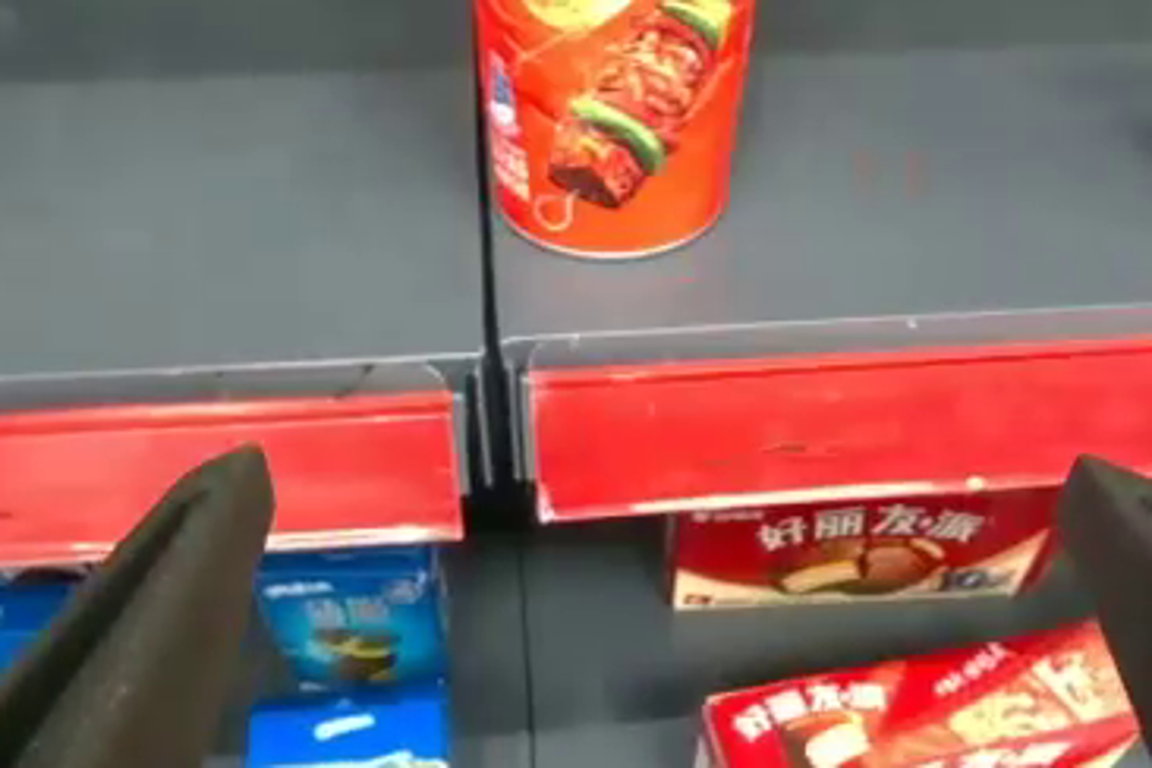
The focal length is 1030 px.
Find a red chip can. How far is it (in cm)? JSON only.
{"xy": [615, 26], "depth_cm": 24.5}
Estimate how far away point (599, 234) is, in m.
0.293
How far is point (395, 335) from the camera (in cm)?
27.6
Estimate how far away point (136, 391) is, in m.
0.264
